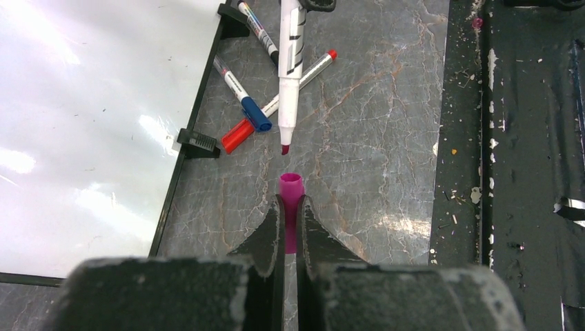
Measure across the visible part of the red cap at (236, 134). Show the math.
Actual span ≈ 3.2 cm
Edge pixels: (223, 147), (250, 123)
Span in the image = √((250 - 223)² + (147 - 123)²) = 36 px
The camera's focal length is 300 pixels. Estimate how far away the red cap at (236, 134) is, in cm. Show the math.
Distance from the camera = focal length · actual span / span in the image = 300 · 3.2 / 36 = 26.7 cm
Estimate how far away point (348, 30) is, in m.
0.306
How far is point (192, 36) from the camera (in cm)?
28.9
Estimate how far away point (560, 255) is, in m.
0.192
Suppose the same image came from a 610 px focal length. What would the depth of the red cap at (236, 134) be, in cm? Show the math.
Distance from the camera = focal length · actual span / span in the image = 610 · 3.2 / 36 = 54.2 cm
